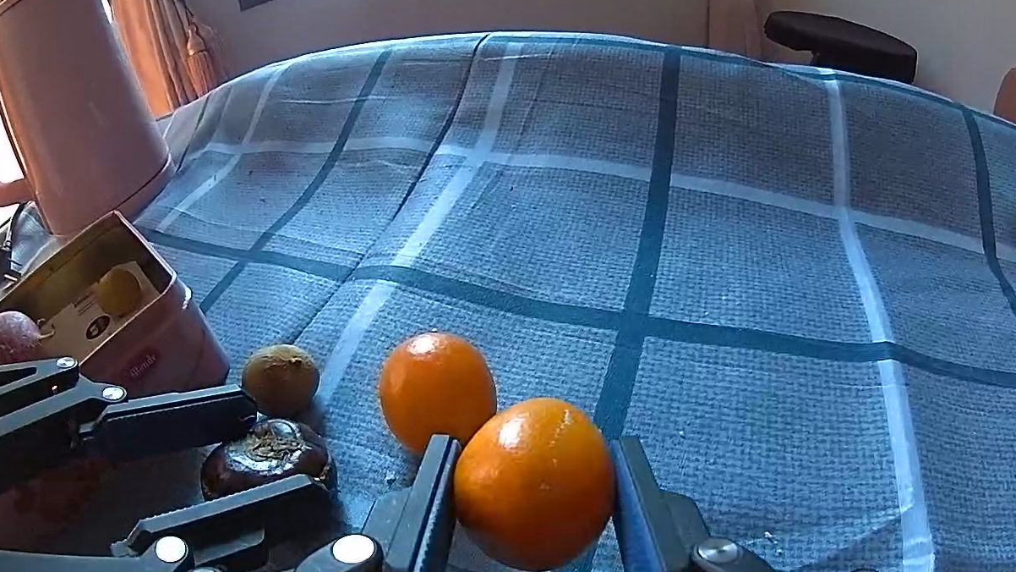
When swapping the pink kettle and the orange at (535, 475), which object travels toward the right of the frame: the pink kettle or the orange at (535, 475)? the pink kettle
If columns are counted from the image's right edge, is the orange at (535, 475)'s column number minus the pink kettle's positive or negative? negative
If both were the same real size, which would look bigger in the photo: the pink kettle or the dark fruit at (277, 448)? the dark fruit
